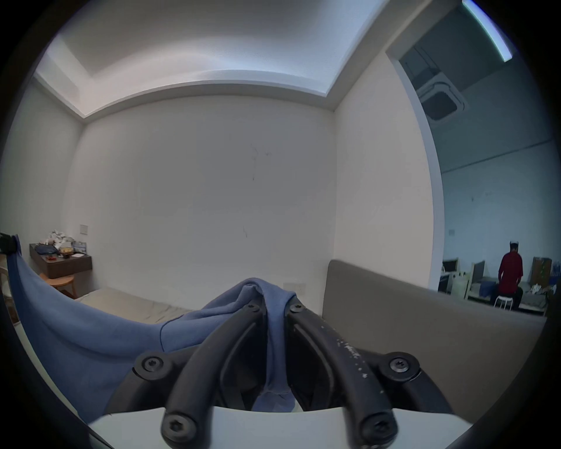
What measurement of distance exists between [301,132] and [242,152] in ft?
1.74

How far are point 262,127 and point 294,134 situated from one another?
27.2 centimetres

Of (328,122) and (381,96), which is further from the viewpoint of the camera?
(328,122)

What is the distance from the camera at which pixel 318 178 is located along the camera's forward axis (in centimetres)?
127.1

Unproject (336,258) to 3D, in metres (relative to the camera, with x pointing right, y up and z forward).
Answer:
(0.421, -0.254, 1.185)

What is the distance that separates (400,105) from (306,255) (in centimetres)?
115.2

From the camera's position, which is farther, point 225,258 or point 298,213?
point 298,213

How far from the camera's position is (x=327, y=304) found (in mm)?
1098

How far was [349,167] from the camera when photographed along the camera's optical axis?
1104 millimetres

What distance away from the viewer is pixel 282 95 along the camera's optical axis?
1206mm

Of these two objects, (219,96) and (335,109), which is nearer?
(219,96)

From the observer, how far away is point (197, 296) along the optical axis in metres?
1.08

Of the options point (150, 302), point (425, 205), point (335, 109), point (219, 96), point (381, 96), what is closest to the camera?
point (425, 205)

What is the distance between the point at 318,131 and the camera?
1.30 m

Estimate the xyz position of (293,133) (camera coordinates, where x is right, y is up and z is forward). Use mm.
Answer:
(105, 769, 1259)

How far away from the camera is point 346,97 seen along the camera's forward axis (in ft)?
3.52

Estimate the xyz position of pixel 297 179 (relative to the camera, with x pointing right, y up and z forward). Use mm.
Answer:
(128, 347, 1244)

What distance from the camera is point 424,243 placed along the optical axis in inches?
18.85

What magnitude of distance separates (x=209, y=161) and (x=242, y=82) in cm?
77.0

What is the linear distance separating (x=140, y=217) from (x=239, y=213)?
849 millimetres

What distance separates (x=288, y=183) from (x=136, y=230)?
1300mm

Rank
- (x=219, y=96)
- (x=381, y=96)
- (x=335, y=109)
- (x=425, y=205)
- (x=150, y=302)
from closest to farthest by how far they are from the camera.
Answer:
1. (x=425, y=205)
2. (x=381, y=96)
3. (x=150, y=302)
4. (x=219, y=96)
5. (x=335, y=109)

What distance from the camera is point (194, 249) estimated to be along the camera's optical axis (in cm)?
110.0
